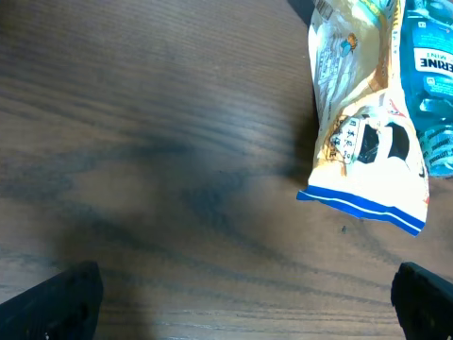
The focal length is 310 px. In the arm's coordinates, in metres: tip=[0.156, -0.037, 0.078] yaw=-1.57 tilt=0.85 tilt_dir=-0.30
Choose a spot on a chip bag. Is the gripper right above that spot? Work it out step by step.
Chip bag: at (367, 180)
Where the gripper would land: (191, 279)
Error right in the picture: about 0.089 m
Error up in the picture: about 0.055 m
Picture right, in the arm's axes = (cos(yaw), sin(yaw)) = (cos(-1.57), sin(-1.57)) = (0.001, -1.000)
Picture up, in the arm's axes = (-sin(yaw), cos(yaw)) = (1.000, 0.001)
Move = error right * picture right + error up * picture up = 0.089 * (0.001, -1.000) + 0.055 * (1.000, 0.001) = (0.055, -0.089) m
New position = tip + move = (0.156, -0.037) + (0.055, -0.089) = (0.211, -0.126) m
Distance to move = sqrt(0.055^2 + (-0.089)^2) = 0.105 m
Lined up (within 0.02 m)? 0.105 >= 0.02, so no
